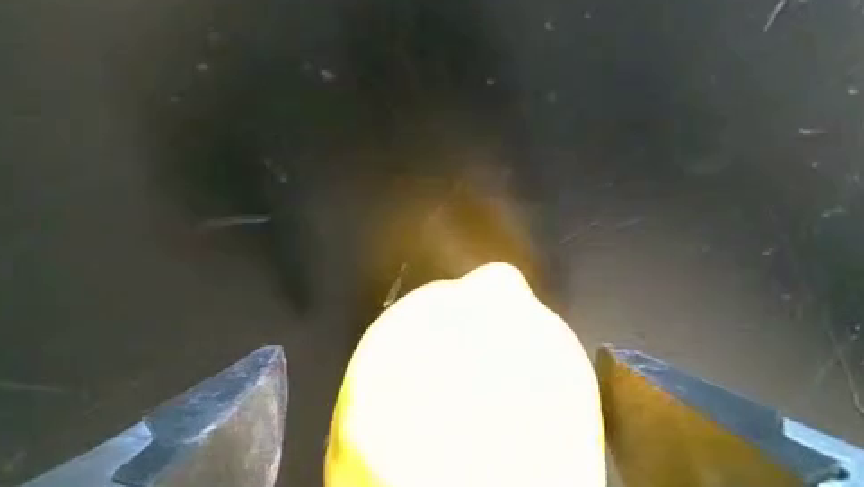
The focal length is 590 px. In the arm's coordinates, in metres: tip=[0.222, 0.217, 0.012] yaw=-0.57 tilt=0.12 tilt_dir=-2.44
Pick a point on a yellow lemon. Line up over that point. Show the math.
Yellow lemon: pixel (467, 423)
Where the gripper would land: (455, 370)
Gap right in the image ≈ 0.001 m
Gap up in the image ≈ 0.000 m
Image right, in the arm's axes = (cos(yaw), sin(yaw)) = (cos(-0.57), sin(-0.57)) = (0.842, -0.540)
Image up, in the arm's axes = (-sin(yaw), cos(yaw)) = (0.540, 0.842)
Move = gap right · image right + gap up · image up = 0.001 · (0.842, -0.540) + 0.000 · (0.540, 0.842) = (0.001, -0.001) m
Goal = tip + move = (0.222, 0.217) + (0.001, -0.001) = (0.223, 0.216) m
Length of the move = √(0.001² + (-0.001)²) = 0.001 m
Lined up before moving (within 0.02 m)? 0.001 < 0.02, so yes
